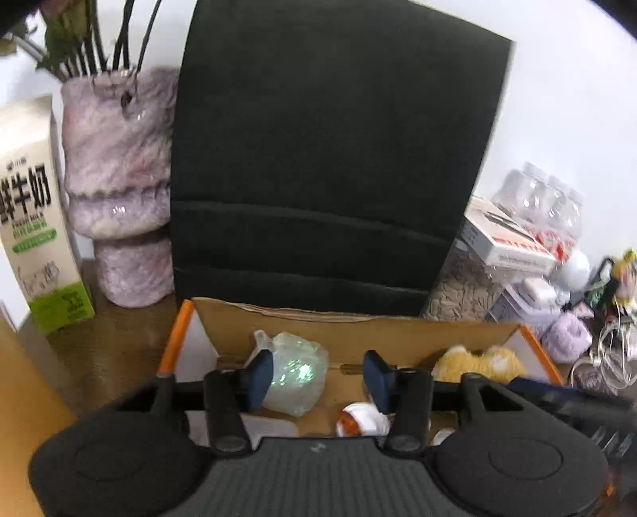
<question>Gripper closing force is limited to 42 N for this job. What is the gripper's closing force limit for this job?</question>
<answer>The closing force limit is 42 N.</answer>
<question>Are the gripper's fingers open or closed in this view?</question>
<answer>The gripper is open, with a clear gap between its two fingers.</answer>
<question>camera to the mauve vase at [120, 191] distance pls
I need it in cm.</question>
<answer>19.0cm</answer>
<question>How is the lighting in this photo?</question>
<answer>The scene is lit well enough to make out the objects, with a bright white wall behind them.</answer>
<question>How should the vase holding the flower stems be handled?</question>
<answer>Keep it upright and avoid knocking it.</answer>
